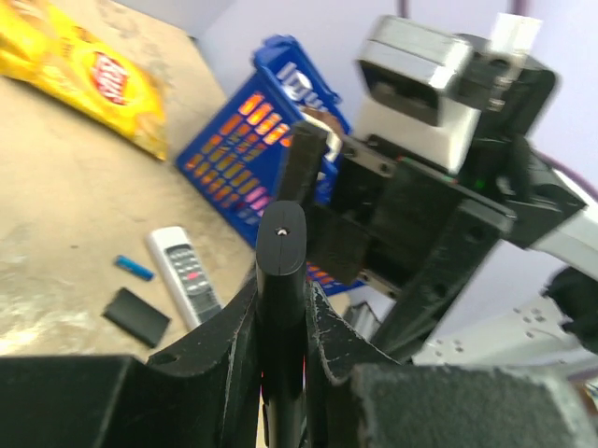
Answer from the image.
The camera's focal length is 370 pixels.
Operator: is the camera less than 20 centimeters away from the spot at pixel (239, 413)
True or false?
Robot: true
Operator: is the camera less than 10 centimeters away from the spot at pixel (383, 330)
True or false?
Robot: false
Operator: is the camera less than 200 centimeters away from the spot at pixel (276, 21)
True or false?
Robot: true
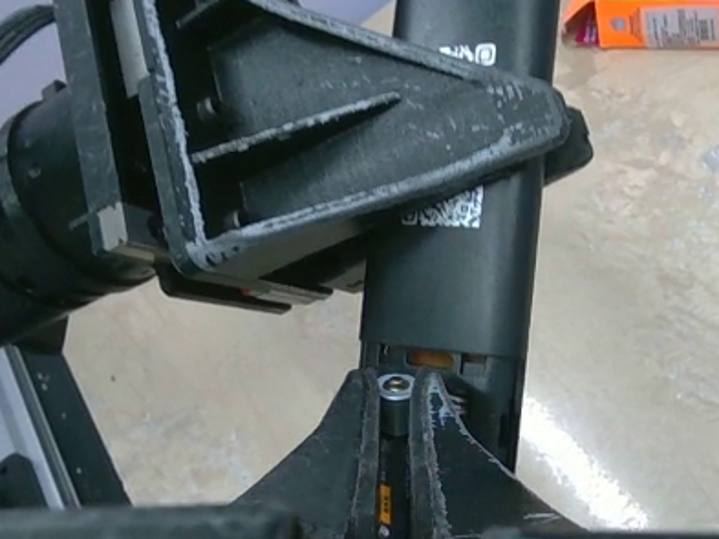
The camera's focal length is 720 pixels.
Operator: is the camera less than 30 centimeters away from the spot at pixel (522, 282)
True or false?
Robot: true
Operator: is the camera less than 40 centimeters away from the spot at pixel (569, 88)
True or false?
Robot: false
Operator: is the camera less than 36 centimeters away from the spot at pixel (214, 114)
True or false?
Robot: true
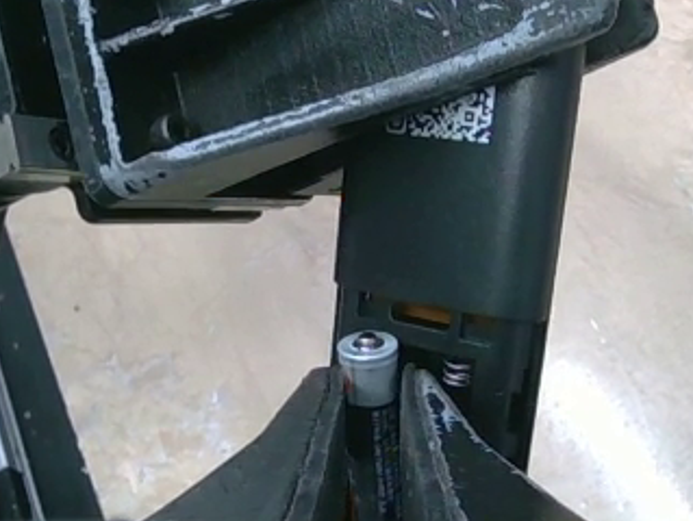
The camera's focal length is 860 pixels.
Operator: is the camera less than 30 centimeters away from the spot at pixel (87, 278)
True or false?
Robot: false
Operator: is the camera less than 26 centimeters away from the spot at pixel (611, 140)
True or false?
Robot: false
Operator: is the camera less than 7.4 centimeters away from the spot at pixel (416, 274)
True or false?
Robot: false
